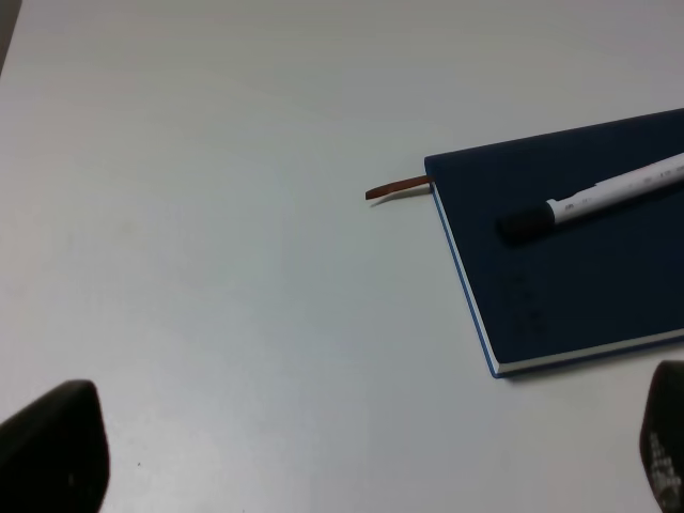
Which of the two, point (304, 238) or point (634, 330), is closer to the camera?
point (634, 330)

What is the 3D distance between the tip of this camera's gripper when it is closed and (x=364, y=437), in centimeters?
23.5

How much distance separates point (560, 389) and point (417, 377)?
0.256 ft

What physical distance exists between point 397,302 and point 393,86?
18.5cm

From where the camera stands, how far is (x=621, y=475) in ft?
0.34

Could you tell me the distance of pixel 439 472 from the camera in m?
0.34

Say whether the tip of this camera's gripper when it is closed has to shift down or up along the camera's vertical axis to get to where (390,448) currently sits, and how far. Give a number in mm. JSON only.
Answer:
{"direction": "down", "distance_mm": 70}

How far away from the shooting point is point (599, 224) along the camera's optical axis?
394 mm

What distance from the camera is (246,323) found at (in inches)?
15.33

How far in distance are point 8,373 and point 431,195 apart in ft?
0.92

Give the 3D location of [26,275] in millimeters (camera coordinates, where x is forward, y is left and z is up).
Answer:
(417, 205, -9)

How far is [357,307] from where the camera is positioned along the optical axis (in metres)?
0.39

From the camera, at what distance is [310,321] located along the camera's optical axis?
1.273 ft

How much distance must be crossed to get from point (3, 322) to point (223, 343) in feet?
0.45

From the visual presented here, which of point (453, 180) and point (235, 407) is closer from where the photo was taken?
point (235, 407)

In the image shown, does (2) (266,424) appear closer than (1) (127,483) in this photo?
No

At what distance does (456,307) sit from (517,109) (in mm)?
170

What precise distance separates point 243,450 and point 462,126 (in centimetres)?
26.7

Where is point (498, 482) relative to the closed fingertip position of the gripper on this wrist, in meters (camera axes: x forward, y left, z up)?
(0.210, -0.074, -0.083)

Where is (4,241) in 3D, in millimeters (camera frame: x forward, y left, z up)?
(432, 226, 13)

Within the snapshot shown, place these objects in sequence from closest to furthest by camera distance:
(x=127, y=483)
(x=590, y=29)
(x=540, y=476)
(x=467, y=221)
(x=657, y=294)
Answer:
(x=127, y=483) → (x=540, y=476) → (x=657, y=294) → (x=467, y=221) → (x=590, y=29)

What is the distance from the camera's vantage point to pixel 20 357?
1.264 ft

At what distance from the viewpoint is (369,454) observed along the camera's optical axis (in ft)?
1.13

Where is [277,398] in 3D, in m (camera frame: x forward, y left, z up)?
(0.364, 0.039, -0.077)

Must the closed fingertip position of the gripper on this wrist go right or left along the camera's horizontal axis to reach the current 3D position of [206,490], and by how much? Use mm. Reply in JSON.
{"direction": "left", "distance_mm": 76}

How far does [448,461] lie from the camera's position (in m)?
0.34

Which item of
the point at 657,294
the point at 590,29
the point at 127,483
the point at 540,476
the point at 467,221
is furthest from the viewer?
the point at 590,29
